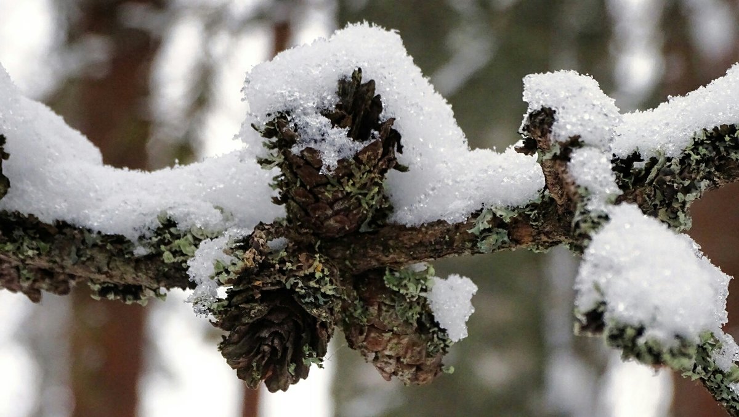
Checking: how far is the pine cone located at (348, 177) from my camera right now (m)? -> about 0.140 metres
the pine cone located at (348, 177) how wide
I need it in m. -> about 0.025 metres
